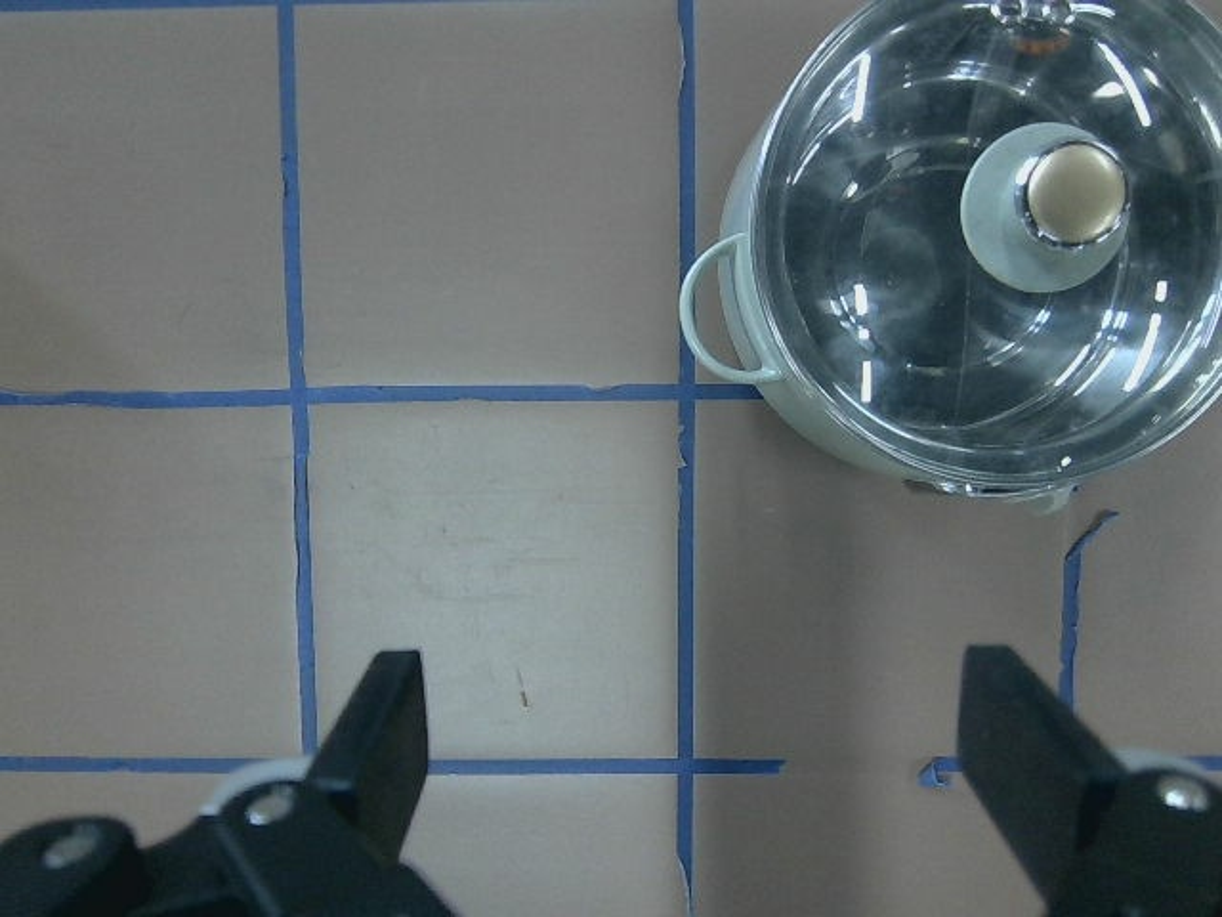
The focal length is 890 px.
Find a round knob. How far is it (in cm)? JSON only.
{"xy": [1070, 191], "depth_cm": 34.3}
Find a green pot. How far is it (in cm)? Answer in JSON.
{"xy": [768, 373], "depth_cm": 42.3}
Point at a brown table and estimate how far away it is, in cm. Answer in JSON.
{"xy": [480, 191], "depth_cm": 54.0}
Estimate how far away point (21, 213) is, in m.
0.545
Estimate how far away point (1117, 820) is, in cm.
9.8
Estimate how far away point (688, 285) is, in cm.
42.2
